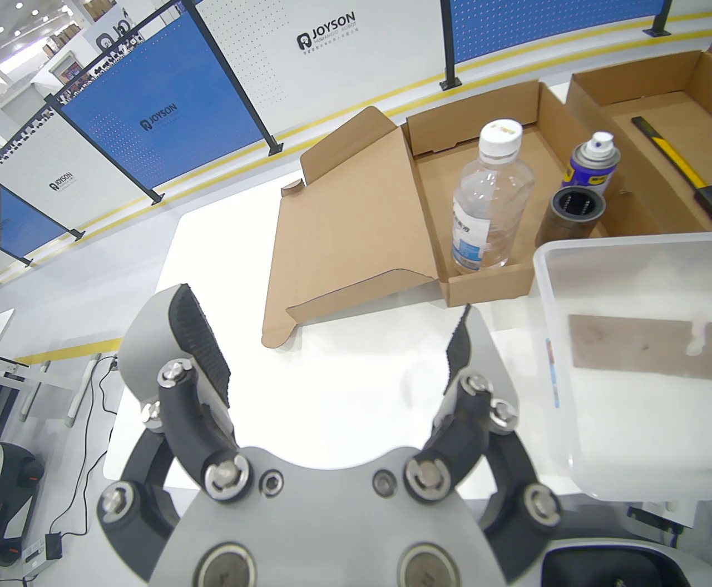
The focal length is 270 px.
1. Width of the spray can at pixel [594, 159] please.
approximately 4.4 centimetres
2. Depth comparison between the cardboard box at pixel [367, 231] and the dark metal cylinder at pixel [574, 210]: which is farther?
the cardboard box
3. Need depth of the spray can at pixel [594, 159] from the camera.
approximately 25.0 centimetres
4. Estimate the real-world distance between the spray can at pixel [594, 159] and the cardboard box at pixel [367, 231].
approximately 25.8 centimetres
